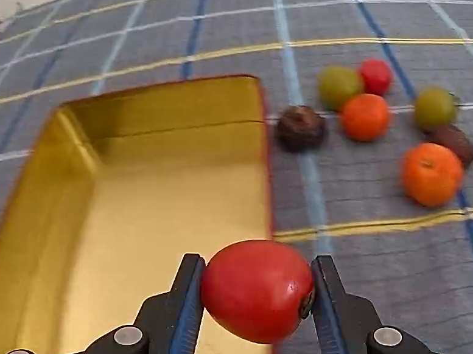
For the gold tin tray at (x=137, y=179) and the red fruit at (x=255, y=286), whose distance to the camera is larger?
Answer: the gold tin tray
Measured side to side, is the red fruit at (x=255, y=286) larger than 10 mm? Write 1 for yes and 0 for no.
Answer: 1
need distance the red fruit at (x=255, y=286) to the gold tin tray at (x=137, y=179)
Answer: 8.0 in
